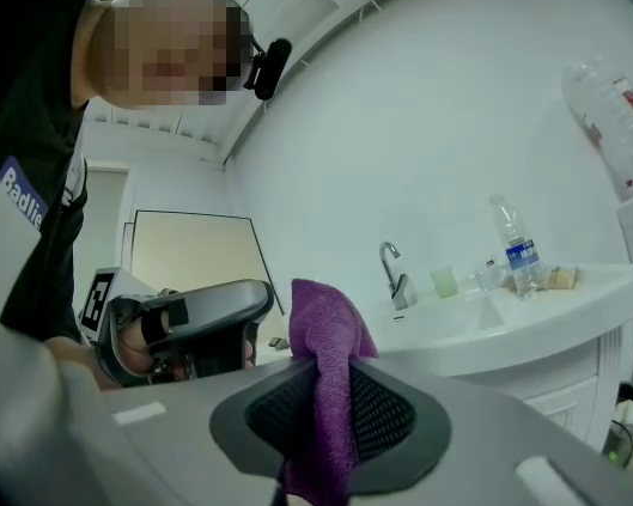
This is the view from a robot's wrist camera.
viewer distance to the purple cloth near (320, 324): 101 mm
viewer distance to the surface at (335, 272): 996 mm
viewer distance to the faucet near (399, 297): 625 mm
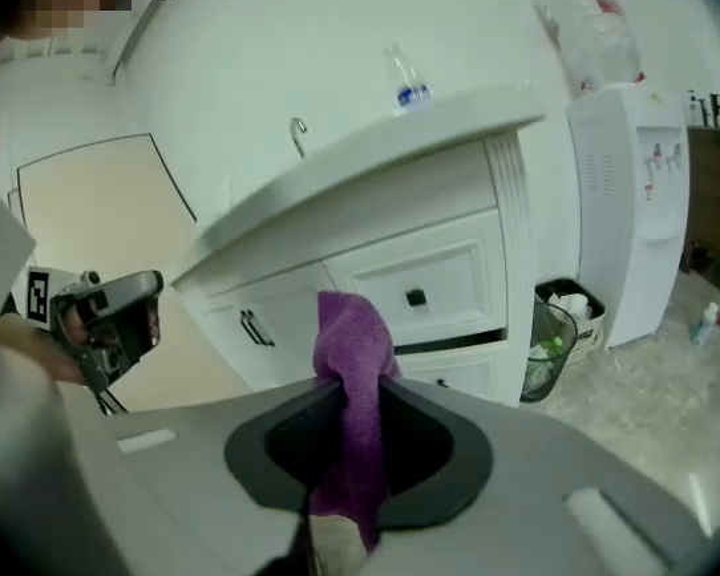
viewer distance to the black-knobbed drawer near (415, 289): 331 mm
viewer distance to the surface at (202, 138): 754 mm
viewer distance to the surface at (393, 210): 277 mm
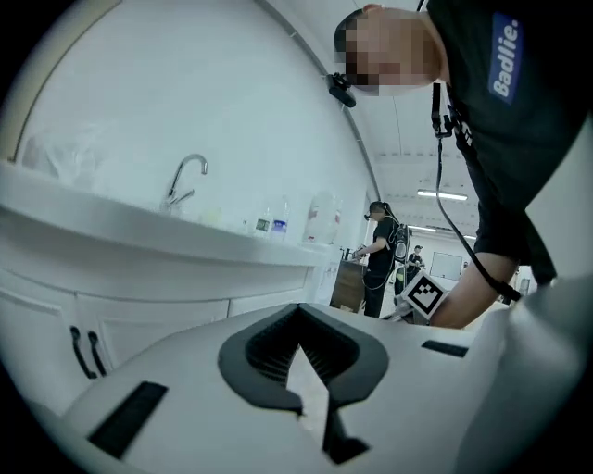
viewer distance to the surface at (370, 170): 2785 mm
viewer distance to the surface at (197, 175): 562 mm
viewer distance to the surface at (383, 120): 1643 mm
